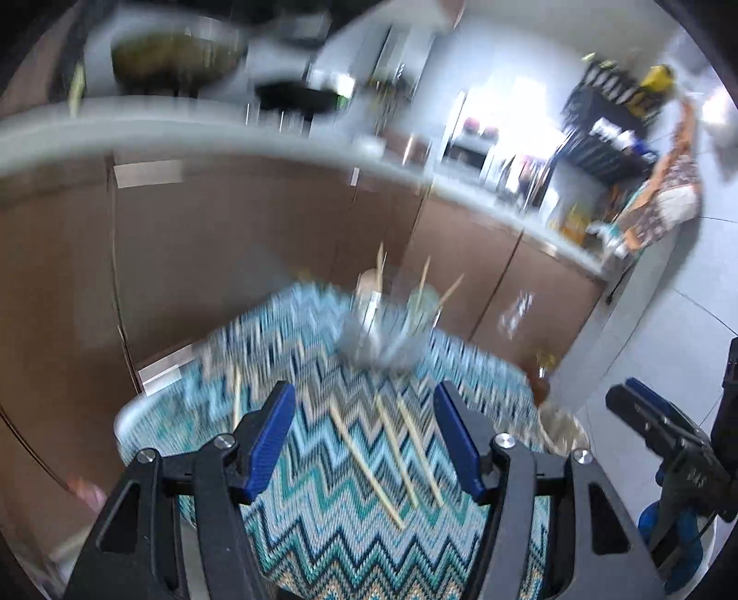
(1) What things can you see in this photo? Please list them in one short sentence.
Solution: I can see a table with a zigzag cloth, thin sticks, a clear container, brown cabinets, a counter with kitchen items, a hanging bag or cloth, and black and blue gripper fingers.
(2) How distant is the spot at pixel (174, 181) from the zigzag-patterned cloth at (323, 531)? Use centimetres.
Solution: 43.2 cm.
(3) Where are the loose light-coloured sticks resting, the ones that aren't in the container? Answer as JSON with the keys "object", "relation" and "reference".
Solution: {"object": "loose sticks", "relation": "on", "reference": "zigzag-patterned cloth"}
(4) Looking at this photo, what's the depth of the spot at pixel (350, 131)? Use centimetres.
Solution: 131.7 cm.
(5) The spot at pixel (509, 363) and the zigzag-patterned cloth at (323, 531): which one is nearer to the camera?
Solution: The zigzag-patterned cloth at (323, 531).
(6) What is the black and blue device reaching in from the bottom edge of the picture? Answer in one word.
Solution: gripper
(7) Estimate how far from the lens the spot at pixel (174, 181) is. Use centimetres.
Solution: 26.0 cm.
